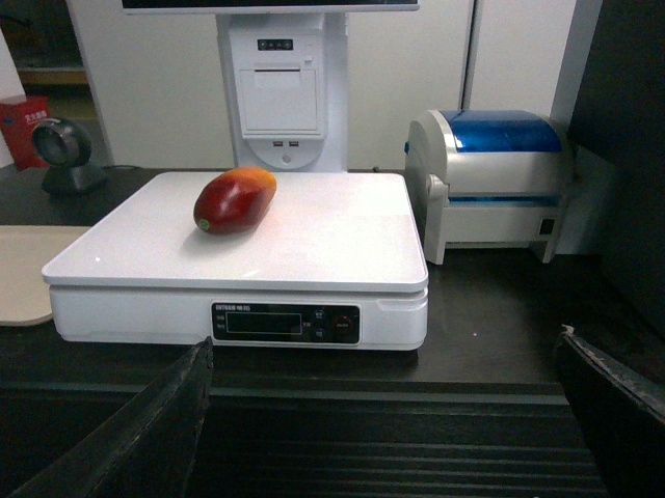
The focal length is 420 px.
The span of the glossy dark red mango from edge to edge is 77 millimeters.
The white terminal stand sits 588 millimeters from the camera.
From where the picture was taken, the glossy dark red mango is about 408 millimeters away.
